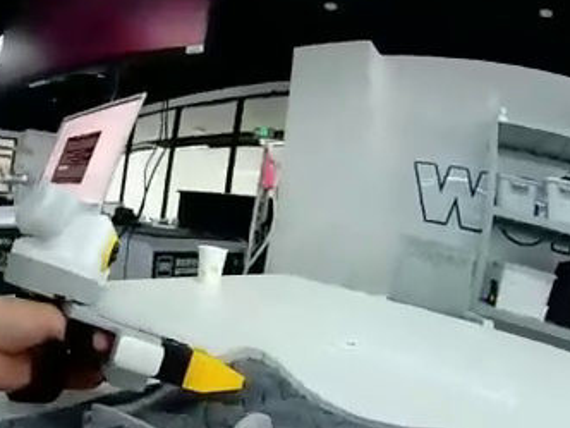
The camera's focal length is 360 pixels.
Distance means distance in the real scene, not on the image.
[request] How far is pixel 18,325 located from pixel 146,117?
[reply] about 5.36 meters
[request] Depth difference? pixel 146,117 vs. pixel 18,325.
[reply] about 4.81 meters
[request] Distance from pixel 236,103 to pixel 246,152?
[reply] about 0.67 meters
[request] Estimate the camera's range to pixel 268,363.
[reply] about 0.26 meters
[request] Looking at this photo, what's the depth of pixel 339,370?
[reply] about 0.40 meters
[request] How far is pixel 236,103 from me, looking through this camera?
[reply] about 4.24 meters
